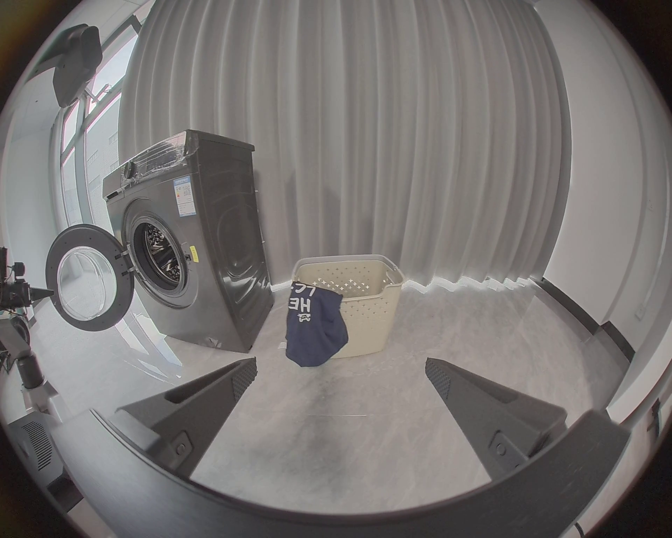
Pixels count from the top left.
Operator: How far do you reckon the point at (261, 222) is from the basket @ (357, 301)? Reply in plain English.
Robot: Just about 72.6 cm.
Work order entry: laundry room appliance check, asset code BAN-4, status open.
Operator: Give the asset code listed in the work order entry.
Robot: The asset code listed is BAN-4.
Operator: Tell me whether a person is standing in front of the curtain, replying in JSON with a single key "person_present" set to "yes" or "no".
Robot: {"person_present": "no"}
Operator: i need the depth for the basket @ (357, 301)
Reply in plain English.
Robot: Estimated at 56.5 cm.
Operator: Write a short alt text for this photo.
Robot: A robot gripper faces a dark front-loading washing machine and a beige basket with a navy garment hanging over its edge.
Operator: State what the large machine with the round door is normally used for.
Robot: It is normally used for washing clothes and other laundry.
